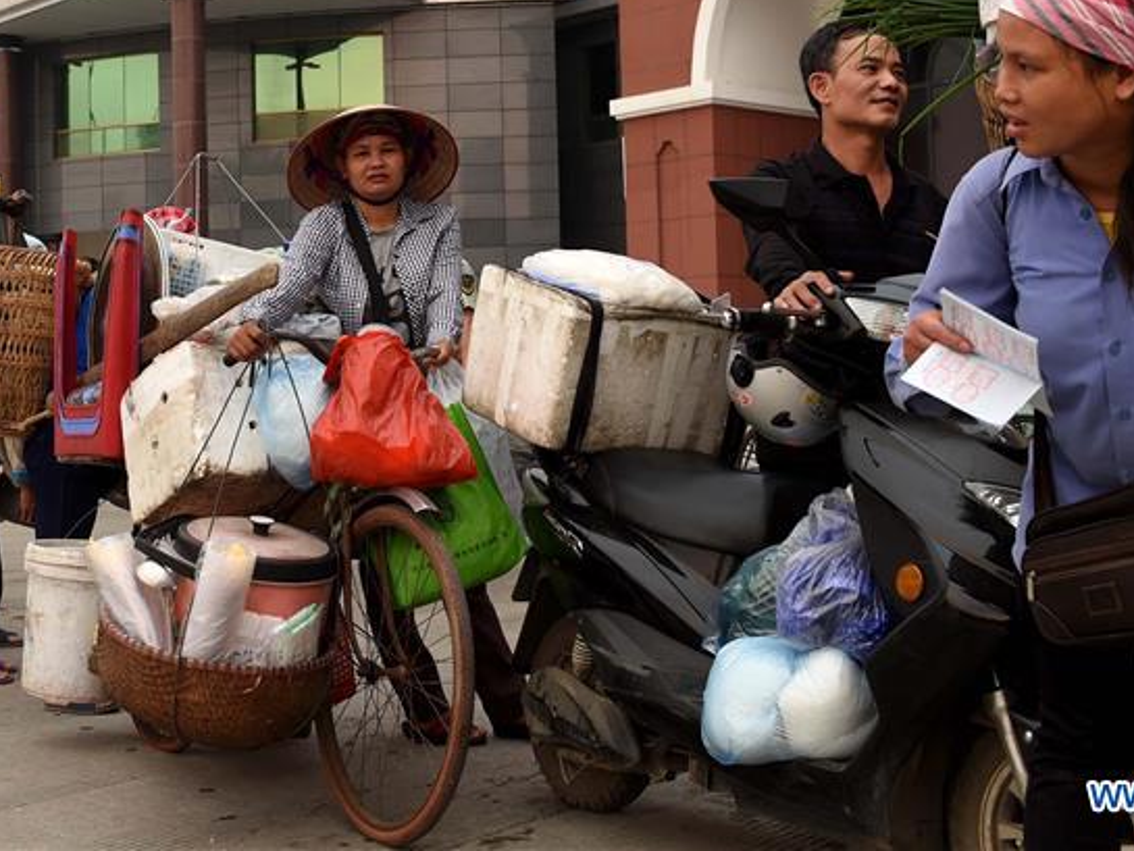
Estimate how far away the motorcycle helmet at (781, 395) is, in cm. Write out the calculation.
Opposite edges: (730, 351), (834, 432)
Real size: about 28.5 cm
Size in the image = sqrt((834 - 730)^2 + (432 - 351)^2) = 132 px
Focal length: about 1510 px
Depth = focal length * real size / size in the image = 1510 * 28.5 / 132 = 326.0 cm
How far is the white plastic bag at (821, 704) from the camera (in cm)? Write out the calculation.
Opposite edges: (827, 647), (827, 760)
Real size: about 21.1 cm
Size in the image = 760 - 647 = 113 px
Depth = focal length * real size / size in the image = 1510 * 21.1 / 113 = 282.0 cm
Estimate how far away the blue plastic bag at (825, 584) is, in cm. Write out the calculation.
Opposite edges: (814, 501), (862, 660)
Real size: about 32.4 cm
Size in the image = sqrt((862 - 814)^2 + (660 - 501)^2) = 166 px
Depth = focal length * real size / size in the image = 1510 * 32.4 / 166 = 294.7 cm
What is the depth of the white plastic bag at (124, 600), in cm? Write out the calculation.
Opposite edges: (123, 533), (161, 652)
Real size: about 31.7 cm
Size in the image = sqrt((161 - 123)^2 + (652 - 533)^2) = 125 px
Depth = focal length * real size / size in the image = 1510 * 31.7 / 125 = 382.9 cm
